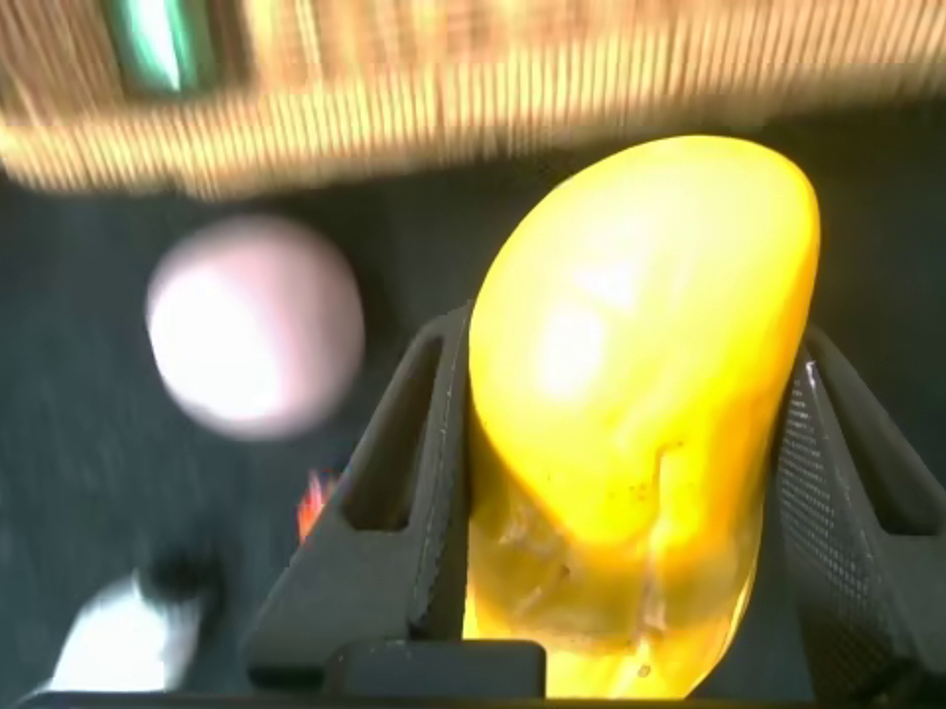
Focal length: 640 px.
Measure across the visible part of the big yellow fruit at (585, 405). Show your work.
Real size ≈ 4.6 cm
Opposite edges: (472, 382), (767, 443)
Size in pixels = √((767 - 472)² + (443 - 382)²) = 301 px
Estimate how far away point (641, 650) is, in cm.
10.3
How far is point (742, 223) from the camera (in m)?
0.091
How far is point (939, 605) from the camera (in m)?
0.069
